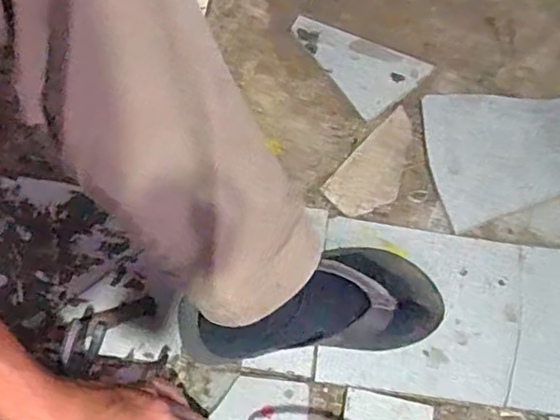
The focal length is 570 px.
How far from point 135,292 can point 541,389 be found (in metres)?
0.437

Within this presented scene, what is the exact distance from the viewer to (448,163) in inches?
27.58

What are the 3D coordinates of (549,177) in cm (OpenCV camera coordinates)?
(32.6, -3.9, 69.2)

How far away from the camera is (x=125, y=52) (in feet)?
1.029

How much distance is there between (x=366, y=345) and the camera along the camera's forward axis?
1.900 ft

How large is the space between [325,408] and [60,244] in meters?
0.336

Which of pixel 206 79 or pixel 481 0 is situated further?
pixel 481 0

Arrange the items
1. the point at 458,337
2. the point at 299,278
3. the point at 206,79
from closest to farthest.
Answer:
the point at 206,79 < the point at 299,278 < the point at 458,337

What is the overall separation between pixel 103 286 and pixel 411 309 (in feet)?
1.068

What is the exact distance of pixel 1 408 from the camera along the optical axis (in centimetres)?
37.0

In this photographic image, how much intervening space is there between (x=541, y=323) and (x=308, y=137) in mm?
345

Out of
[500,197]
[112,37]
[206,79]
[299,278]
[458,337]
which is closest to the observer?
[112,37]

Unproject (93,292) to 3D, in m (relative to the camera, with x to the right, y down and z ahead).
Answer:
(-0.200, 0.089, 0.604)

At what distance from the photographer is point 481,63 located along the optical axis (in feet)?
2.511

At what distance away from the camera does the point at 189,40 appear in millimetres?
321

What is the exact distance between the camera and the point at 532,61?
76.5cm

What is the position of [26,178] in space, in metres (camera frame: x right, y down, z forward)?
(-0.291, -0.036, 0.644)

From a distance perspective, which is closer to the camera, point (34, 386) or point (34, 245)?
point (34, 386)

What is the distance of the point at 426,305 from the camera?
1.939 feet

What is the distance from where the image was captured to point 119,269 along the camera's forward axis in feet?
2.015

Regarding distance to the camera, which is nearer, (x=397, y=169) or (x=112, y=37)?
(x=112, y=37)

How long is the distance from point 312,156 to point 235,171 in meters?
0.326

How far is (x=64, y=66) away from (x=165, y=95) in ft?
0.209
